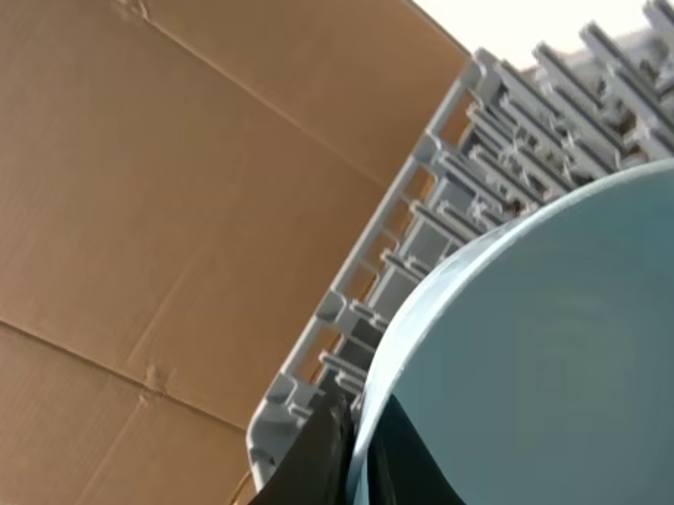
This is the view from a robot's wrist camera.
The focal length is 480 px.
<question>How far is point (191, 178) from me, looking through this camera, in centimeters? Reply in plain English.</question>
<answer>Along the camera's viewing axis, point (191, 178) is 57.8 cm out.</answer>
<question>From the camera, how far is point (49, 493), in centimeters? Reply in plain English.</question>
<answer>The range from the camera to point (49, 493) is 59.7 cm.</answer>
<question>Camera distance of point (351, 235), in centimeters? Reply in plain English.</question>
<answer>In camera coordinates, point (351, 235) has a depth of 64.4 cm.</answer>
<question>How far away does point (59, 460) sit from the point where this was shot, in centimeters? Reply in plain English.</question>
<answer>The camera is separated from point (59, 460) by 59.3 cm.</answer>
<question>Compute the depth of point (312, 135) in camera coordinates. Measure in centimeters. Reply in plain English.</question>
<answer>Point (312, 135) has a depth from the camera of 60.8 cm.</answer>
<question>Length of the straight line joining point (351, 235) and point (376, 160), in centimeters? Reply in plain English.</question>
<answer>The actual distance between point (351, 235) and point (376, 160) is close to 10.5 cm.</answer>
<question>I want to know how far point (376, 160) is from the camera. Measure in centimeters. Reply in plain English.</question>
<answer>Looking through the camera, point (376, 160) is about 63.6 cm away.</answer>
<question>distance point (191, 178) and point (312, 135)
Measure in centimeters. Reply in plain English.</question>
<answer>Taking depth into account, point (191, 178) and point (312, 135) are 15.8 cm apart.</answer>
